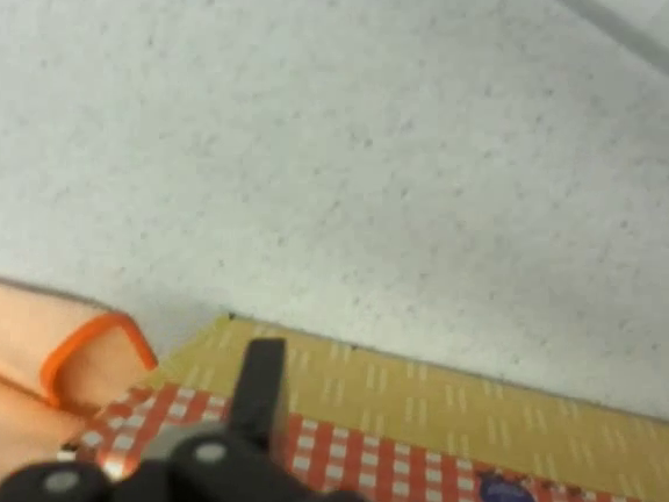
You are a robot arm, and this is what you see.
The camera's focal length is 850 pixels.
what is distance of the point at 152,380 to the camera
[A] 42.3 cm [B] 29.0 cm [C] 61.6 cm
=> B
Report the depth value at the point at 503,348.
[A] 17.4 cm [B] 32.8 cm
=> B
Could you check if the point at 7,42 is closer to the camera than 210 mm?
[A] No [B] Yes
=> A
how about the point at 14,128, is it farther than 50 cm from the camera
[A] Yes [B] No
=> B
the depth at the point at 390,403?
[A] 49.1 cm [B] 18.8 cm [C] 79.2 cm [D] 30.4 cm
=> D
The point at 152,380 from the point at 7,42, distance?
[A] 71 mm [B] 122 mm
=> B
